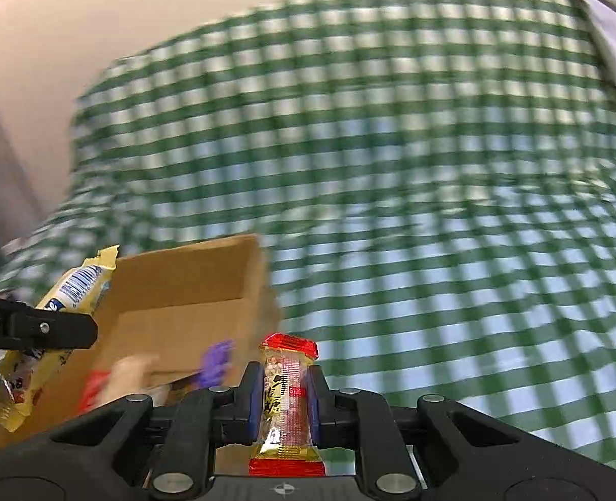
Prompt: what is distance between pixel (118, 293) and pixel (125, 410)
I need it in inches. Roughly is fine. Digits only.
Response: 21

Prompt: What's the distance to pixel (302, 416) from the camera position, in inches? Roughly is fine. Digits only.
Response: 4

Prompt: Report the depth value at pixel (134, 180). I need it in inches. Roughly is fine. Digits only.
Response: 29

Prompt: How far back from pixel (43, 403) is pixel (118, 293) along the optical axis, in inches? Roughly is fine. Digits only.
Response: 8

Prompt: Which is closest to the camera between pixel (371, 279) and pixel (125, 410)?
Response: pixel (125, 410)

